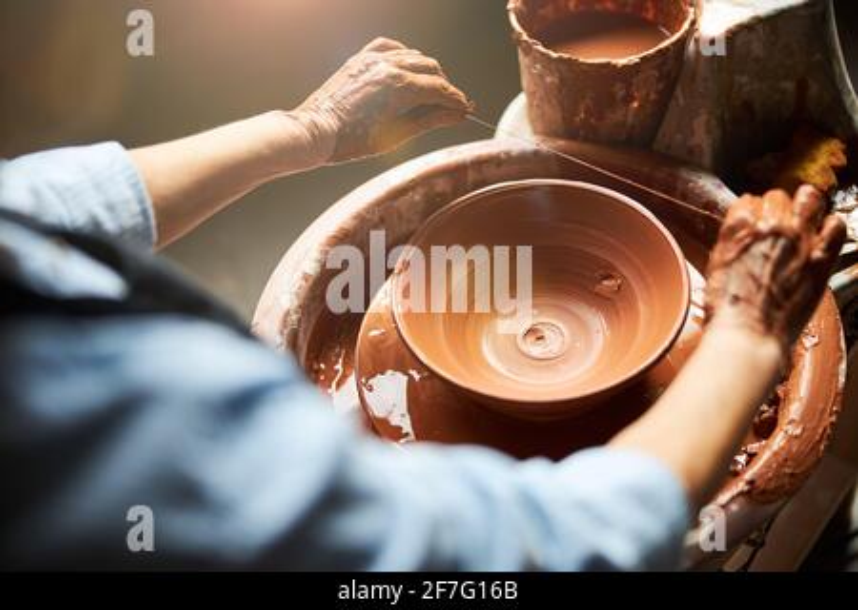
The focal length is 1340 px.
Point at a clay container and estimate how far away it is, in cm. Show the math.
Location: (565, 298)
Edge pixels: (393, 305), (687, 283)
Span in pixels = √((687 - 393)² + (305 - 283)²) = 295 px
Physical span ≈ 25.8 cm
Depth = focal length × physical span / span in pixels = 1340 × 25.8 / 295 = 117.2 cm
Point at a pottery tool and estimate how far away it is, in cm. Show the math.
Location: (588, 164)
Edge pixels: (466, 117), (721, 220)
Span in pixels = √((721 - 466)² + (220 - 117)²) = 275 px
Physical span ≈ 26.2 cm
Depth = focal length × physical span / span in pixels = 1340 × 26.2 / 275 = 127.7 cm
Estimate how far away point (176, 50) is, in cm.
167.2
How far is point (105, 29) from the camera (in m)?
1.618
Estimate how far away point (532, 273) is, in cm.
121.4
